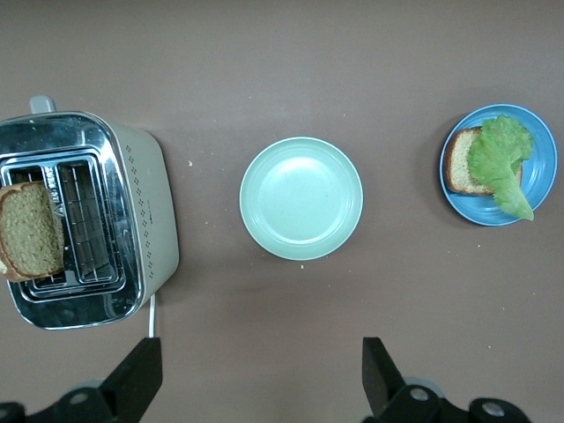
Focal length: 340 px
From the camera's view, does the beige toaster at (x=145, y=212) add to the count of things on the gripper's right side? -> no
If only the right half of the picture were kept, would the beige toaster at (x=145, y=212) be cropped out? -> yes
